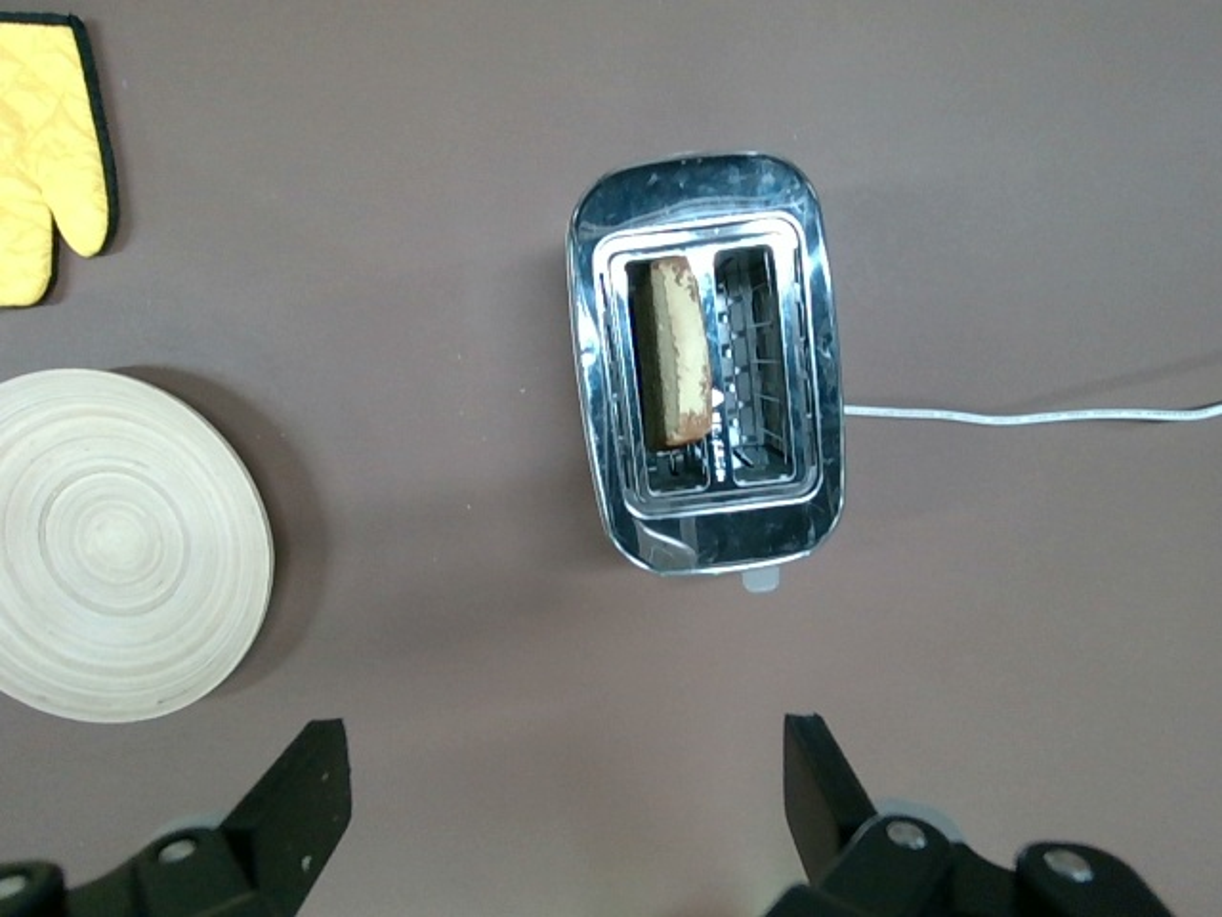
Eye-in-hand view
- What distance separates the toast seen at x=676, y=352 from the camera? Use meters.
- 0.40 meters
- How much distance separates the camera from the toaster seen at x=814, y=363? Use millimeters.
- 435 millimeters
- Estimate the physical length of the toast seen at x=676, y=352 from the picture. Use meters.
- 0.10 meters
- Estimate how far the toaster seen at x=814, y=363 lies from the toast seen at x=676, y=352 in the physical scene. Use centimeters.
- 9 centimeters
